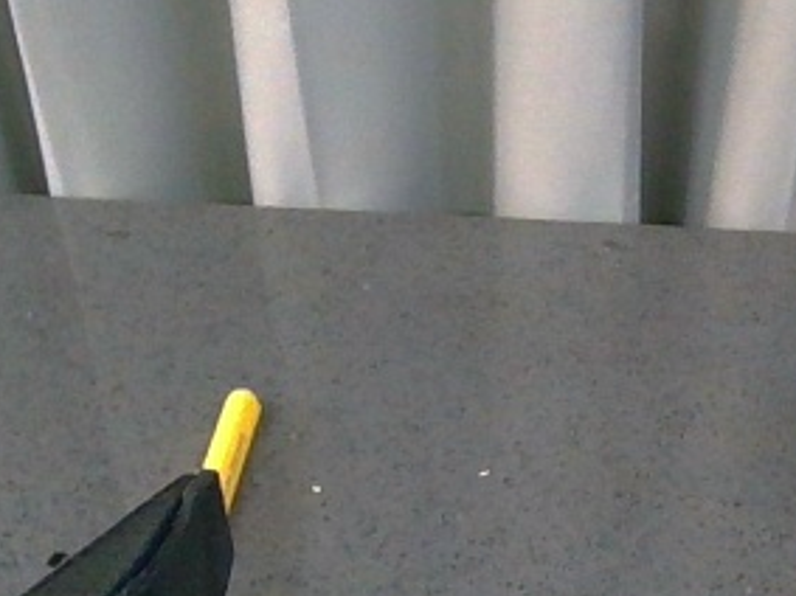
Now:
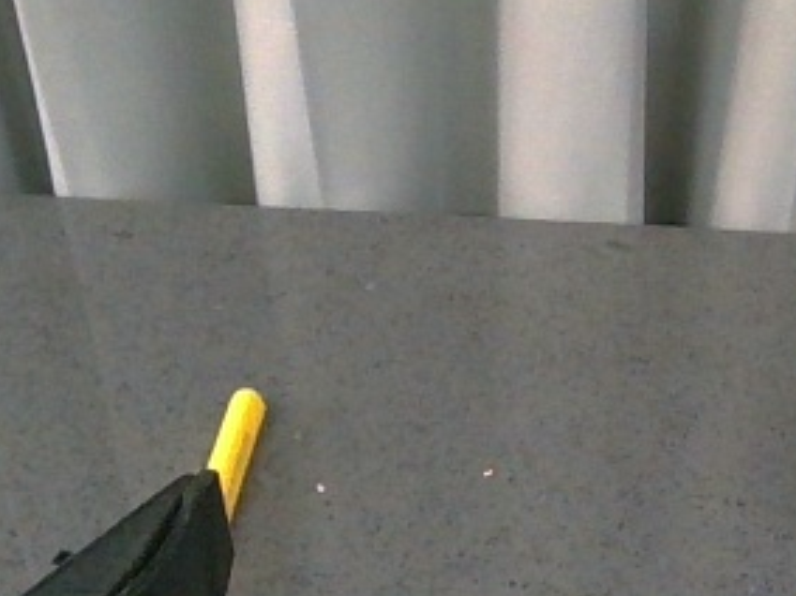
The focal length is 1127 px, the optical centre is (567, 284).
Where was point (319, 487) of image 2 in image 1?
[315, 488]
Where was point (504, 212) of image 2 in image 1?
[500, 211]
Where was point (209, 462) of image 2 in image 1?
[205, 462]
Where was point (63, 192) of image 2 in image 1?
[58, 192]
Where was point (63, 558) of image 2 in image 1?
[58, 559]
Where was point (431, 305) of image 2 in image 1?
[427, 305]
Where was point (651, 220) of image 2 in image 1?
[647, 220]
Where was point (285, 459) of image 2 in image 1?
[280, 460]
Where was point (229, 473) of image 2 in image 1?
[226, 473]
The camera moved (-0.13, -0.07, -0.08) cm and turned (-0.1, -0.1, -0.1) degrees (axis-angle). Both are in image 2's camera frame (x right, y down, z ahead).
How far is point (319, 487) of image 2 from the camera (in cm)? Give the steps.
Match in image 1: (315, 488)
Lens distortion: small
Corrected for the turn = (315, 488) rotated by (0.1, 0.1, 0.1) degrees = (317, 485)
Parallax in x = 317 - 319 = -2 px, too small to triangulate
Depth ~ 46.4 cm
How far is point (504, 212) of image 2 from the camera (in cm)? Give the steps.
Match in image 1: (500, 211)
Lens distortion: small
Corrected for the turn = (500, 211) rotated by (0.1, 0.1, 0.1) degrees = (502, 209)
Parallax in y = 209 - 212 = -3 px, too small to triangulate
Depth ~ 69.0 cm
